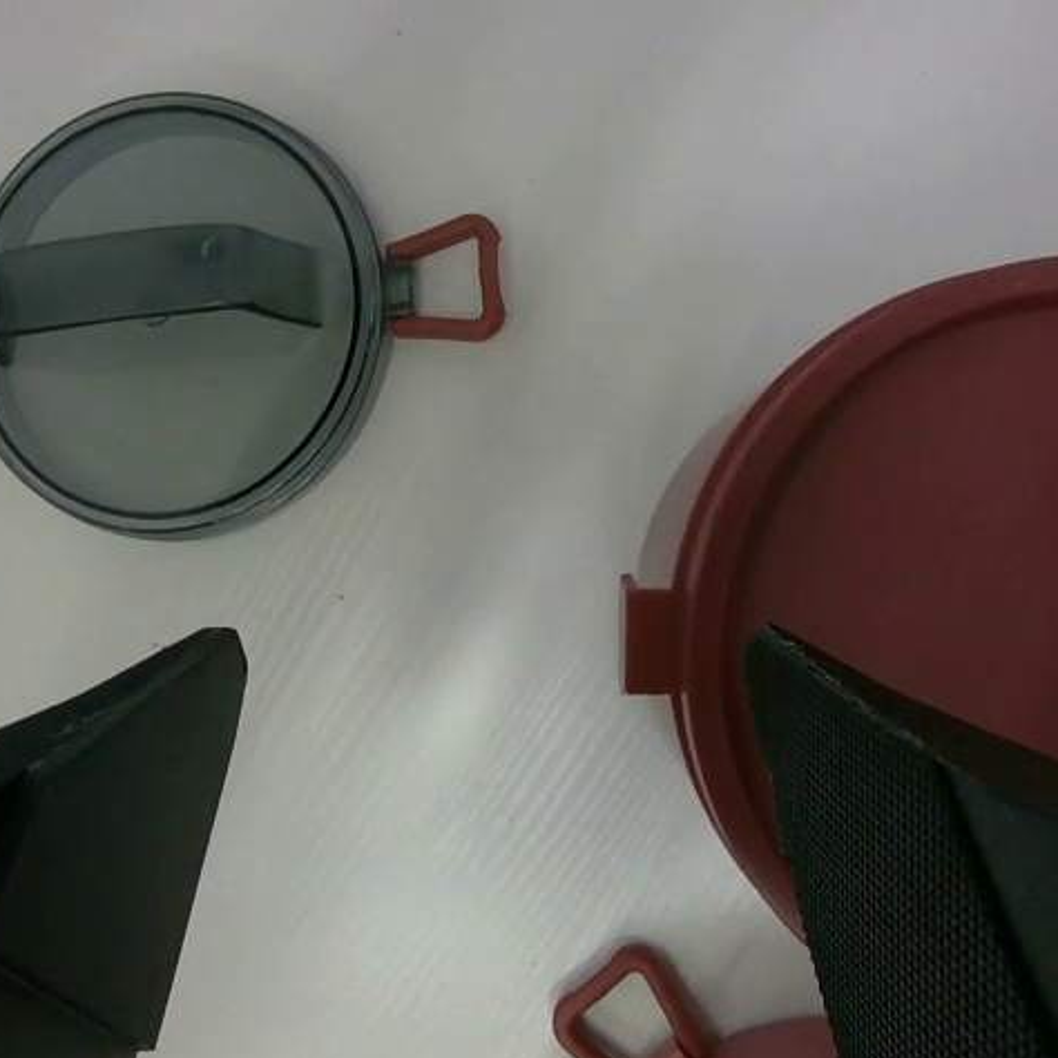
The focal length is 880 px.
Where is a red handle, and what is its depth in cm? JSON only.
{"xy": [436, 239], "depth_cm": 26.9}
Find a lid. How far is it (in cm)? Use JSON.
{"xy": [172, 295], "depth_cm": 24.1}
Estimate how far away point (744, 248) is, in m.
0.265
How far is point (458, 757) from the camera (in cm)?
27.2
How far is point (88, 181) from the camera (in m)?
0.282
